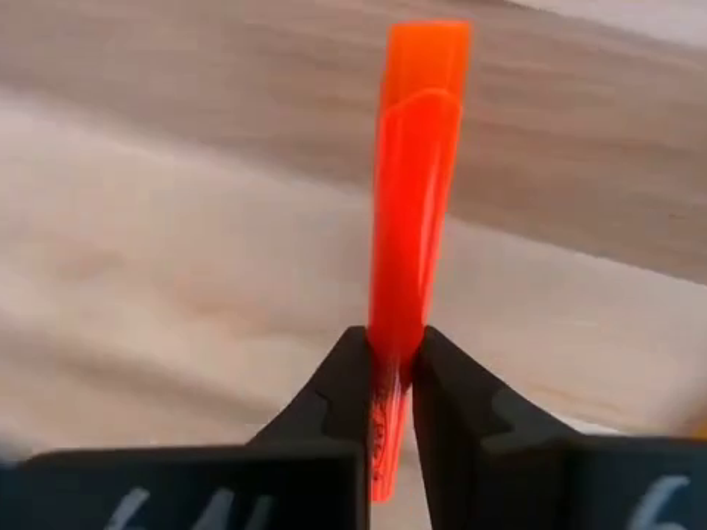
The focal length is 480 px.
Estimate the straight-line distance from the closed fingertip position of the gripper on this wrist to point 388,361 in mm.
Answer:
14

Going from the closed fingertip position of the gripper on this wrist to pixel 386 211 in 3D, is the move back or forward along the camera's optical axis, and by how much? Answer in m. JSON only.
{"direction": "back", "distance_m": 0.026}

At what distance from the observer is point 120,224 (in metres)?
0.128

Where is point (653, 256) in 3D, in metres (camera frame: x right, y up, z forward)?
(0.066, 0.002, 0.105)

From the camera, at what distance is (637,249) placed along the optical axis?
4.12 inches

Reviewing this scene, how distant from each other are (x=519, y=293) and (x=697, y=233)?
3.9 cm

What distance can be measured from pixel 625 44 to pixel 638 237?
41mm

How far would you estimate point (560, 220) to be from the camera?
0.103 meters

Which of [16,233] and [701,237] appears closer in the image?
[701,237]

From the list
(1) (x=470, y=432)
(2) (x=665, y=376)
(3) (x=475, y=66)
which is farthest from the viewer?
(2) (x=665, y=376)

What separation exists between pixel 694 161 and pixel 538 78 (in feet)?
0.116

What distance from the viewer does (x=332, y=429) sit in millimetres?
62

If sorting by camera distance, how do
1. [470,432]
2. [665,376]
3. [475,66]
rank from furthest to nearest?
[665,376] > [475,66] > [470,432]

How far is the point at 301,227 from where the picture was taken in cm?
11.8

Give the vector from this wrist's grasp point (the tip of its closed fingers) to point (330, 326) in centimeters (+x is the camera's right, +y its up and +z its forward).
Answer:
(-1.6, 0.1, 2.7)

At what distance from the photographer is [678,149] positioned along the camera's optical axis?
0.298 ft

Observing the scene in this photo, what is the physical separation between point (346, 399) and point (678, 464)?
4.4 cm

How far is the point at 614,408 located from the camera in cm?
13.3

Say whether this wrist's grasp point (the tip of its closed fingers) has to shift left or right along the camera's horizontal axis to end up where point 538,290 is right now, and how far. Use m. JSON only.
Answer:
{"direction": "right", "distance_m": 0.036}

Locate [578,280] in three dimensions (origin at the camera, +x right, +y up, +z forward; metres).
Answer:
(0.053, -0.004, 0.112)

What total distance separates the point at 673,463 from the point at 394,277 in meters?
0.057

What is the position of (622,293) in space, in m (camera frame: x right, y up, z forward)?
(0.063, -0.007, 0.112)

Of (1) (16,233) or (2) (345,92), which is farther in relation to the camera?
(1) (16,233)

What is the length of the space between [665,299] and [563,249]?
27 millimetres

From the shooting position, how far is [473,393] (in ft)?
0.240

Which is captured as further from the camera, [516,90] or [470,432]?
[516,90]

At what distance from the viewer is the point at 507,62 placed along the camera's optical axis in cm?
8.7
